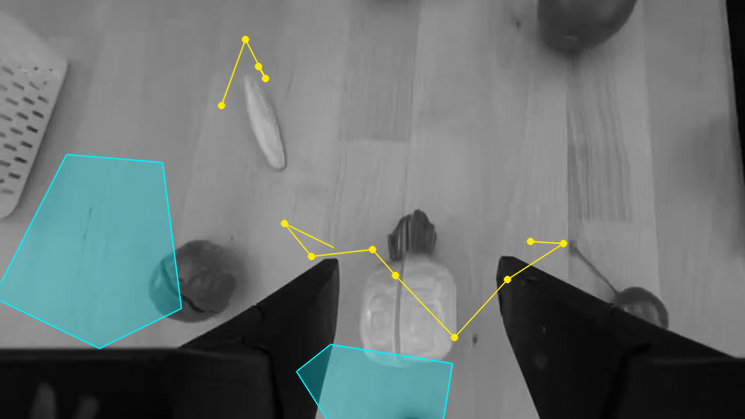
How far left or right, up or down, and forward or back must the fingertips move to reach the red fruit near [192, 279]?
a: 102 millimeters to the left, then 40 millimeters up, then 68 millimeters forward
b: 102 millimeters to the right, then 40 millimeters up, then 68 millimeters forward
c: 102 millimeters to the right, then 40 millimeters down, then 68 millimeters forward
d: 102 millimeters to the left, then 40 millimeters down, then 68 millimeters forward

d

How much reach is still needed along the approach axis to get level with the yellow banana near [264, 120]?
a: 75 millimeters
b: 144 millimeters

b

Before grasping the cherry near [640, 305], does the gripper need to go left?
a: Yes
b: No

b

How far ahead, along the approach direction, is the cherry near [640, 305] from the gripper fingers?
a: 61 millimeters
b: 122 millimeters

a

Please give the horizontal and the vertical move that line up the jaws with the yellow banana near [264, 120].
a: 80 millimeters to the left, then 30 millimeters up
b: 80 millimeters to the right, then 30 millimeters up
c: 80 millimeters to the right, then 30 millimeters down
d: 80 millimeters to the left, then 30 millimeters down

a

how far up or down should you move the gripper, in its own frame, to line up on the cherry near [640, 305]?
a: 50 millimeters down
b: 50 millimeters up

a

